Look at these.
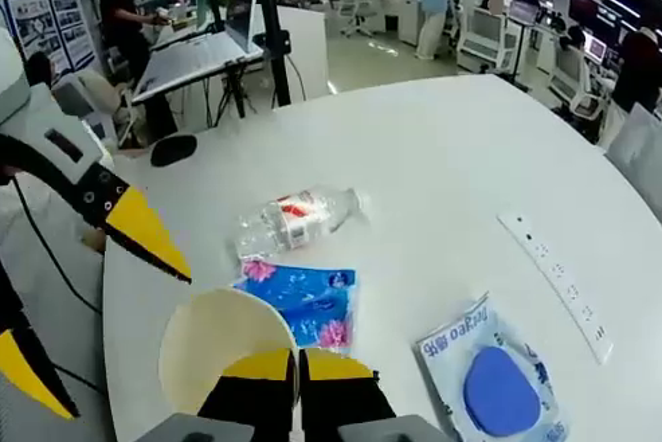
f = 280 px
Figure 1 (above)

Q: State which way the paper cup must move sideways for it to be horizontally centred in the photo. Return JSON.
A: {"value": "right"}
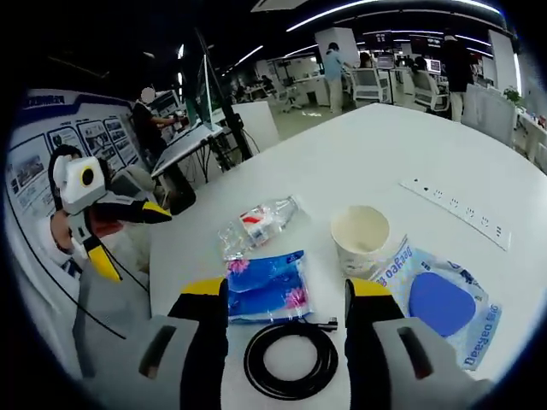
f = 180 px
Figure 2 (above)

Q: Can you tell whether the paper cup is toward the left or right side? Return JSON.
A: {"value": "right"}
